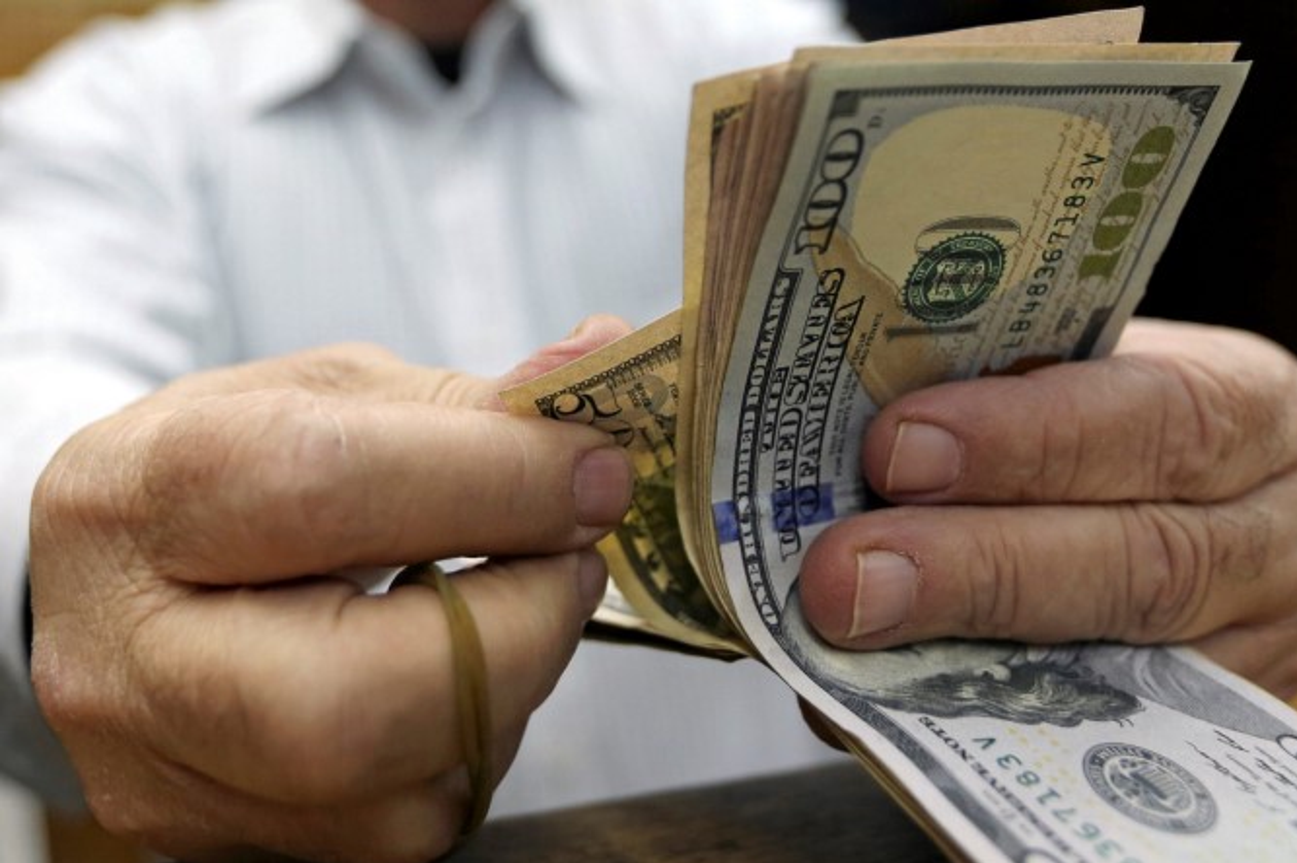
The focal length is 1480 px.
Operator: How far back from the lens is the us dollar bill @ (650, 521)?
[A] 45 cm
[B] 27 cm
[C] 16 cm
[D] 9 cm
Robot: B
